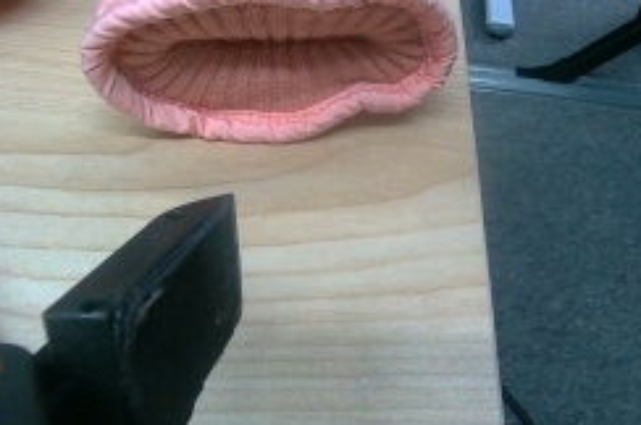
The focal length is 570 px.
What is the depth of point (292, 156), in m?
0.170
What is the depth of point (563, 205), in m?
1.024
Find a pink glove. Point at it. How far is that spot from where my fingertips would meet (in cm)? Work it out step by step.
Where the fingertips would meet: pixel (451, 234), depth ≈ 11.2 cm
Pink glove: pixel (269, 30), depth ≈ 14.7 cm
Ahead = object depth − fingertip depth = 14.7 − 11.2 = 3.5 cm
Right of the fingertips ≈ -4.4 cm
Down from the fingertips ≈ -5.1 cm
Distance = √(ahead² + right² + down²) = √(3.5² + (-4.4)² + (-5.1)²) = 7.6 cm
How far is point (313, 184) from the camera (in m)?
0.163
